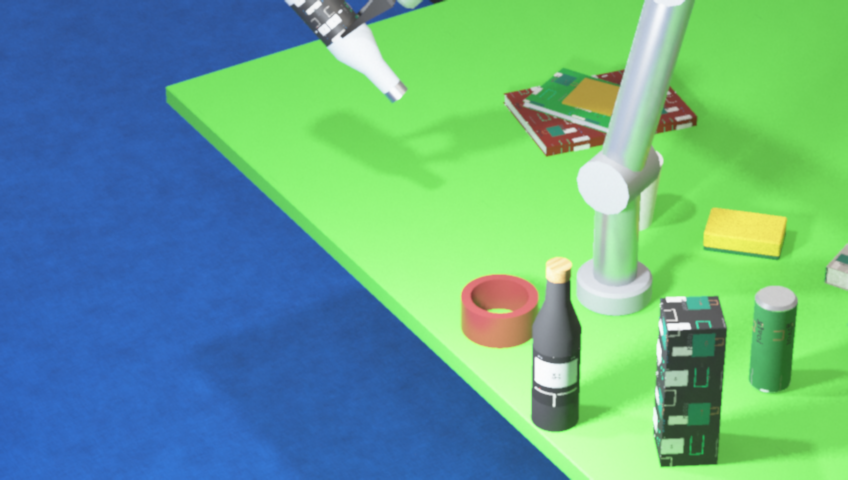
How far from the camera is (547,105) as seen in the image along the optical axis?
12.570 feet

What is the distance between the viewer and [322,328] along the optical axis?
4.862m

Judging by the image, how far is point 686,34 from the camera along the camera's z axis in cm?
405.8

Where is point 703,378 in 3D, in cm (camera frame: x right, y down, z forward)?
(33.1, 16.4, 309.6)

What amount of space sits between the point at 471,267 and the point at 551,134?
1.113 ft

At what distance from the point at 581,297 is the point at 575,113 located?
1.481ft

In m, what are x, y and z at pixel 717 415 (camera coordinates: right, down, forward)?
(0.352, 0.210, 3.128)

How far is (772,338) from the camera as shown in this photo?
3.238 metres

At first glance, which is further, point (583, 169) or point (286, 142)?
point (286, 142)

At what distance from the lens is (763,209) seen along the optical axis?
364.3 cm

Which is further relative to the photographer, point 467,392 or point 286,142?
point 467,392

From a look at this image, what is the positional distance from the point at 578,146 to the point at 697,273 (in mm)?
347

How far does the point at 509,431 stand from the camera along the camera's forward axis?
4601mm

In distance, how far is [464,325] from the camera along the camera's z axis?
3.388 metres

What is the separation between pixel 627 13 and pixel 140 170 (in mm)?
1522

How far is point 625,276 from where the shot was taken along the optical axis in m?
3.420

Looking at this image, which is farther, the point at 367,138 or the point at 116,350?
the point at 116,350
